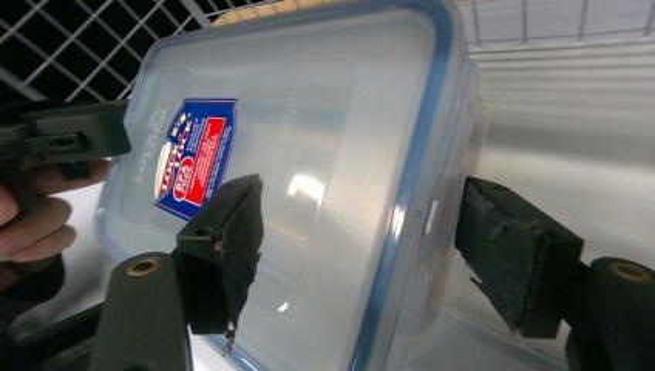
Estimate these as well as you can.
| distance from camera to the spot at (x=85, y=266) (inches) | 11.9 |
| distance from camera to the spot at (x=25, y=316) (inches) | 11.8 |
| distance from camera to the spot at (x=271, y=172) (inches) | 4.8 |
| distance from camera to the spot at (x=459, y=289) (inches) | 5.4 |
| distance from camera to the spot at (x=155, y=96) (inches) | 8.0 |
| distance from camera to the spot at (x=620, y=25) (inches) | 6.9 |
| Euclidean the spot at (x=25, y=316)–the spot at (x=85, y=266) (inches) | 2.6 |
| camera-to-spot at (x=302, y=116) distance (inches) | 4.6 |
